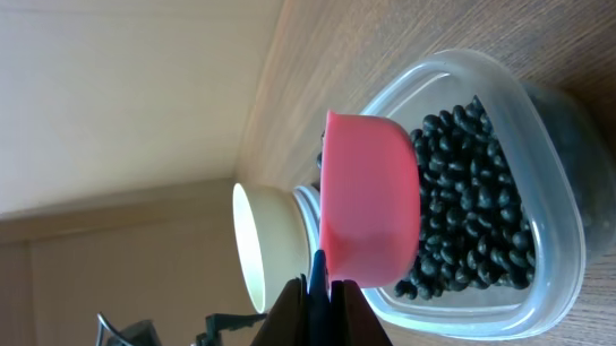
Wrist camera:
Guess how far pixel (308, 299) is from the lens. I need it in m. 0.086 m.
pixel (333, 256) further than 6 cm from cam Yes.
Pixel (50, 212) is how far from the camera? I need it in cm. 114.1 cm.
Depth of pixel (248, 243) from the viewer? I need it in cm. 55.0 cm.
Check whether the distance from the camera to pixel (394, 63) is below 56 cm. Yes.
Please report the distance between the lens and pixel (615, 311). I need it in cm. 16.2 cm.
